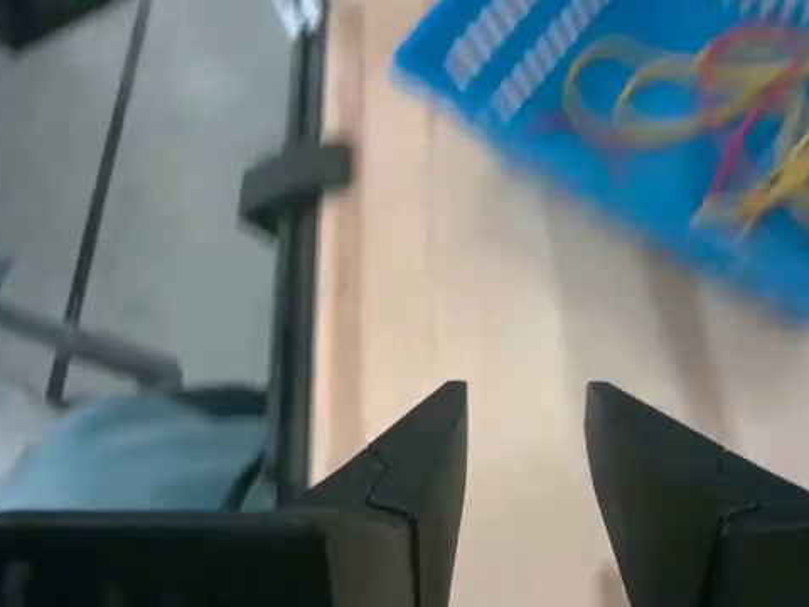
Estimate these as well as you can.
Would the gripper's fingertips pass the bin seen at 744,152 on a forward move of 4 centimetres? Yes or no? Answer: no
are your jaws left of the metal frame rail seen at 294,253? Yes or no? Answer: no
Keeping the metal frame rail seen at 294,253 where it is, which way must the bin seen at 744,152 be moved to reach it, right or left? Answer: left
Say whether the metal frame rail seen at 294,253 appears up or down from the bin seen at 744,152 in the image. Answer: down
